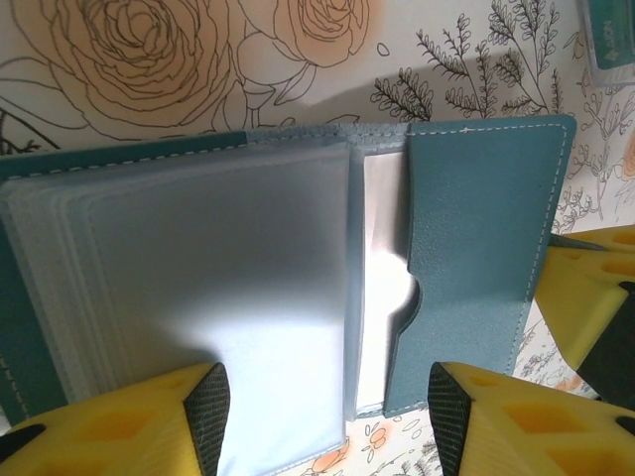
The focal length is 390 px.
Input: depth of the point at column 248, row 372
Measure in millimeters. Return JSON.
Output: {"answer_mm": 96}
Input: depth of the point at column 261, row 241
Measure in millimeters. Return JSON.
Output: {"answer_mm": 86}
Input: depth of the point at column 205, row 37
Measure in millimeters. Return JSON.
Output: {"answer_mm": 79}
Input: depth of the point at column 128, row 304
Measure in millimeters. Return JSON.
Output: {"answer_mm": 76}
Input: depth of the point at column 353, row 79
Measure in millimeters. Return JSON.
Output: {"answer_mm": 101}
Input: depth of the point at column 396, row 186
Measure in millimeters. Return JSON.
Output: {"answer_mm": 101}
